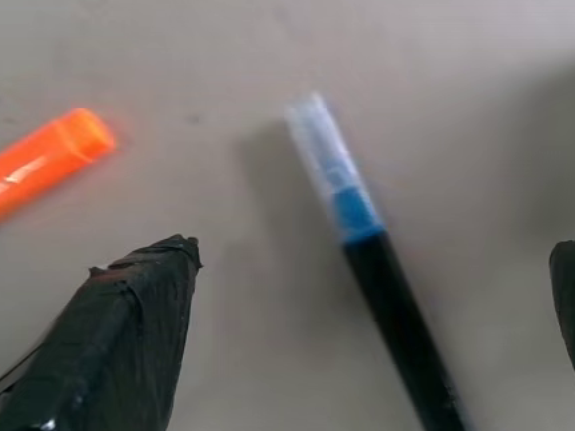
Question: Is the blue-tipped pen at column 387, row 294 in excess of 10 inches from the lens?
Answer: no

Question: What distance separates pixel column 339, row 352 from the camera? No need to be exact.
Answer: 4 inches

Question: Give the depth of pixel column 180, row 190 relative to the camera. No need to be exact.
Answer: 5 inches

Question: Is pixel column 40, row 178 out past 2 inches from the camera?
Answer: yes

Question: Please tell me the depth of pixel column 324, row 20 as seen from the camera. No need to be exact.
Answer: 5 inches

